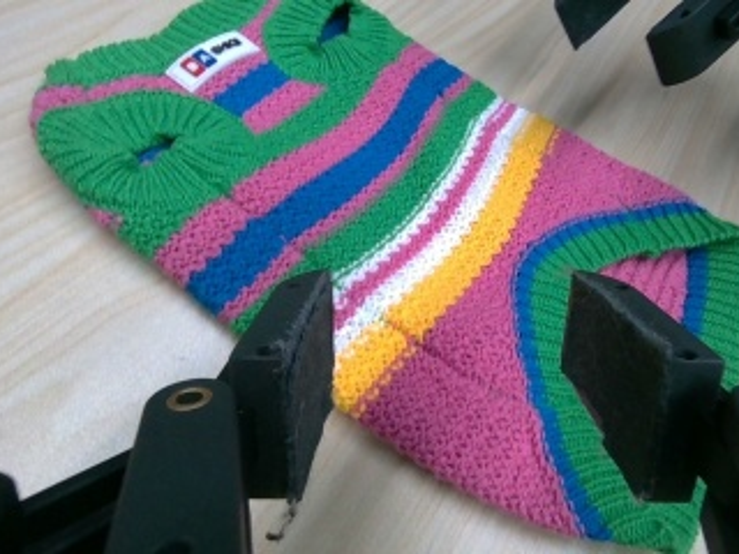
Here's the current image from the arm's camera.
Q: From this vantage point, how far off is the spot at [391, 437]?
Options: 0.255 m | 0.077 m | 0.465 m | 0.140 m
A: 0.140 m
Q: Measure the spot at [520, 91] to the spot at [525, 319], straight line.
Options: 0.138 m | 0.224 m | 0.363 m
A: 0.138 m
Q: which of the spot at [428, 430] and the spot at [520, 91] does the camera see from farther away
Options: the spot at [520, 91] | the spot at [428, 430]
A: the spot at [520, 91]
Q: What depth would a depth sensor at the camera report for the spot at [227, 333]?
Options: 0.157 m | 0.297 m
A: 0.157 m
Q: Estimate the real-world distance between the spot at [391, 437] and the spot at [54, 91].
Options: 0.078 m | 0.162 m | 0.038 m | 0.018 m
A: 0.162 m
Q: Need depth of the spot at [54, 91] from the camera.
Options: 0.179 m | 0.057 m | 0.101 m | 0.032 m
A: 0.179 m
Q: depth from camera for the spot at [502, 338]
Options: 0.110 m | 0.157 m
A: 0.157 m
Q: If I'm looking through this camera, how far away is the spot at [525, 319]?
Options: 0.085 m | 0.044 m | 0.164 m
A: 0.164 m
